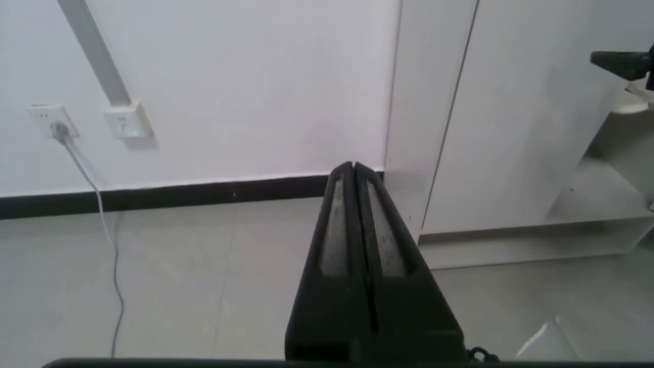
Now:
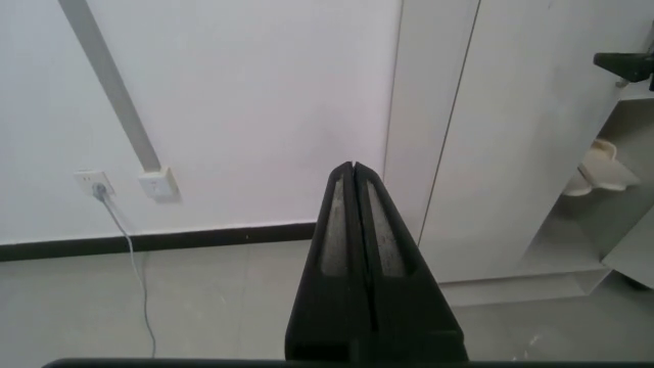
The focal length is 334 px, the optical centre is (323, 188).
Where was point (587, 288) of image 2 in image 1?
[627, 244]
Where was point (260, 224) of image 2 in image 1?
[249, 178]
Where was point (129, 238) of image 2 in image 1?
[99, 194]
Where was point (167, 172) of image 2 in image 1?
[137, 107]
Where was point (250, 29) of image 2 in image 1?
out of view
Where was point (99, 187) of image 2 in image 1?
[59, 127]
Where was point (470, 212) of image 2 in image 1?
[502, 123]
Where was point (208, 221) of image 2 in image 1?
[190, 173]
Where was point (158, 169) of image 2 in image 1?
[128, 103]
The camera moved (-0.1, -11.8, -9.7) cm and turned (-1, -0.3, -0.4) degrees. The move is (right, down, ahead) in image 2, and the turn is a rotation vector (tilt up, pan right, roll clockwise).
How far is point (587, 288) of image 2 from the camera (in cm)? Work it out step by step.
In image 1: (627, 244)
Lens distortion: too large to triangulate
Depth ~ 72.3 cm
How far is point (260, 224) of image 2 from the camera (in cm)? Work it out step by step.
In image 1: (249, 178)
Lens distortion: small
With the camera's turn undone = (249, 178) rotated by (1, 0.3, 0.4) degrees = (251, 172)
Parallax in y = 172 - 224 = -52 px
Pixels from centre = 172 - 188 = -16 px
Depth = (focal length * move down - pixels from centre * move ahead) / parallax = (334 * (-11.8) - (-16) * (-9.7)) / (-52) = (-3941.2 - 155.2) / (-52) = -4096.4 / (-52) = 78.8 cm
